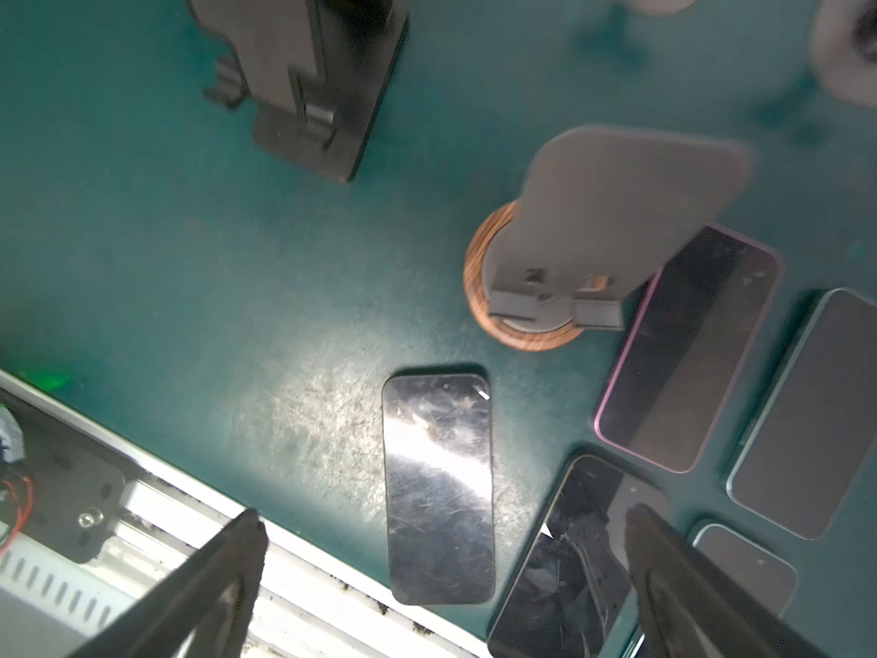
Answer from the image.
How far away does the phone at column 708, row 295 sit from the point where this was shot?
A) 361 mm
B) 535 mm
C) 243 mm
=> C
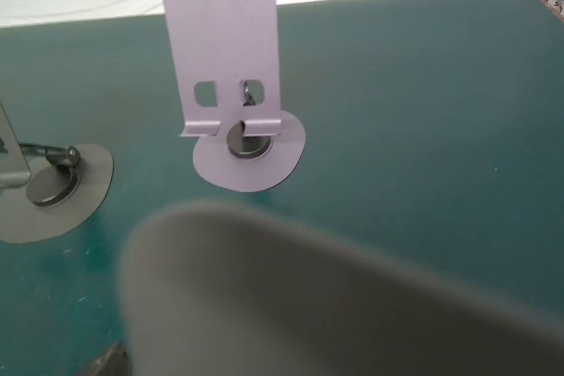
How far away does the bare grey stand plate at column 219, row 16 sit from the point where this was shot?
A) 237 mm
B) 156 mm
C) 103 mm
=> B
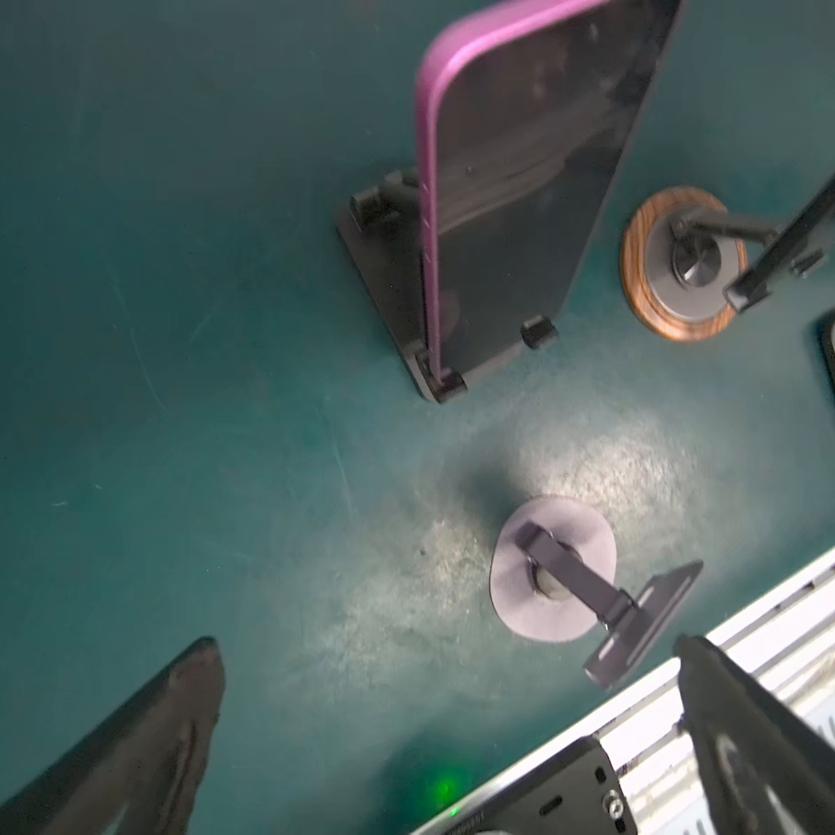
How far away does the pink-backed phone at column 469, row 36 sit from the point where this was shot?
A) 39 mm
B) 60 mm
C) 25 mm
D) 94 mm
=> D
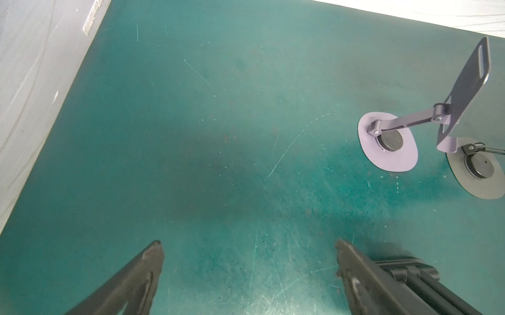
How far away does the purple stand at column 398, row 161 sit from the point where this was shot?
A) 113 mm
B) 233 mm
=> B
